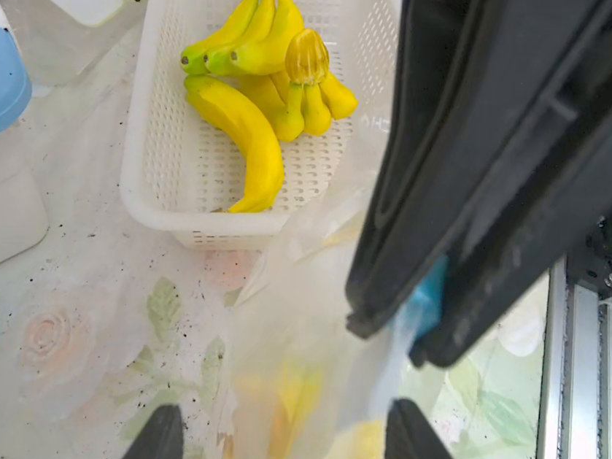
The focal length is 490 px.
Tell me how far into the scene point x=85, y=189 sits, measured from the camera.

47.4 centimeters.

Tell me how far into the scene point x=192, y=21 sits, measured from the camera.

55.3 centimeters.

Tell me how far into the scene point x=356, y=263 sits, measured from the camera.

9.7 centimeters.

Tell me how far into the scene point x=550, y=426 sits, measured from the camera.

42.4 centimeters.

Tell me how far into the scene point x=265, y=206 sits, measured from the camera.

44.4 centimeters.

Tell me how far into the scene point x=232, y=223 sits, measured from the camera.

36.9 centimeters.

